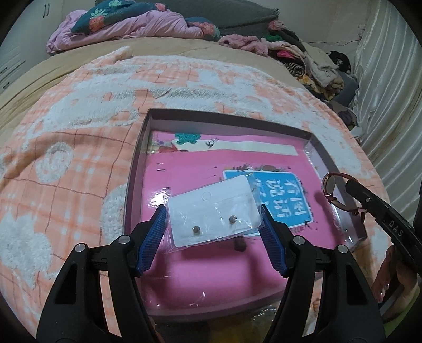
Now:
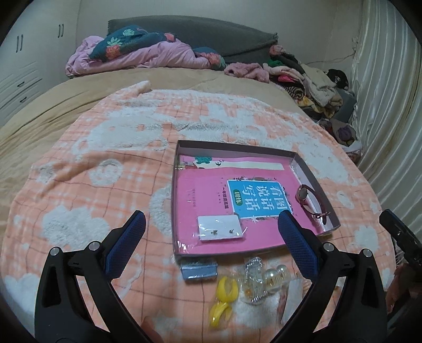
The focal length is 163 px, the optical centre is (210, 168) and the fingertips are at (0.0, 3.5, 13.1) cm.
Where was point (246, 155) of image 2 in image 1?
[249, 133]
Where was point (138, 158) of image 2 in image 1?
[92, 139]
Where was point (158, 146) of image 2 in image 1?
[124, 120]
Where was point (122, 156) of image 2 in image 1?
[73, 137]
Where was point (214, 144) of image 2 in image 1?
[205, 115]
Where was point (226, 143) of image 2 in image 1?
[222, 114]
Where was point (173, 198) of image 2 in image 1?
[130, 201]
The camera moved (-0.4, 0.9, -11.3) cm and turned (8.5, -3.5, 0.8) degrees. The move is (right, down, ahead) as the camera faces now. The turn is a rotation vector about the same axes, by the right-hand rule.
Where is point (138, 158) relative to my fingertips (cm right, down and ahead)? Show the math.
In image 1: (92, 139)
Lens distortion: too large to triangulate
Depth ≈ 29.9 cm
Right of the camera ≈ -14.3 cm
Down from the camera ≈ -1.8 cm
From the fingertips = (right, down, depth) − fingertips = (-14.3, -1.8, 29.9) − (0.0, 3.5, 13.1) = (-14.3, -5.3, 16.8) cm
Between the fingers? no
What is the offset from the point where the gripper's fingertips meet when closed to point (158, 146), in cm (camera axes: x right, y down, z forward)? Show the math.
In image 1: (124, 120)
Lens distortion: too large to triangulate
Depth ≈ 34.4 cm
Right of the camera ≈ -11.5 cm
Down from the camera ≈ -4.8 cm
From the fingertips = (right, down, depth) − fingertips = (-11.5, -4.8, 34.4) − (0.0, 3.5, 13.1) = (-11.5, -8.3, 21.3) cm
Between the fingers? no
